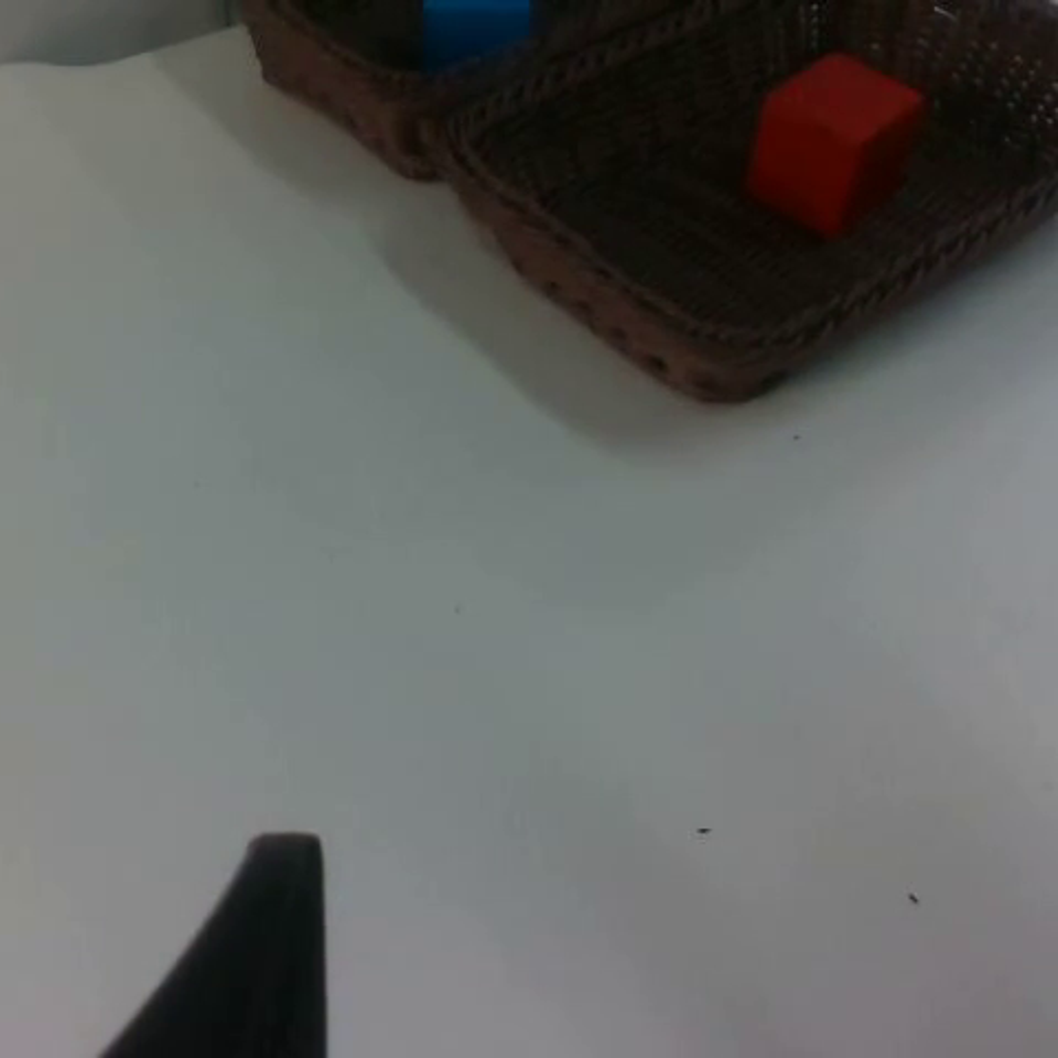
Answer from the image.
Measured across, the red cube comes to 71 millimeters.
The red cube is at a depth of 561 millimeters.
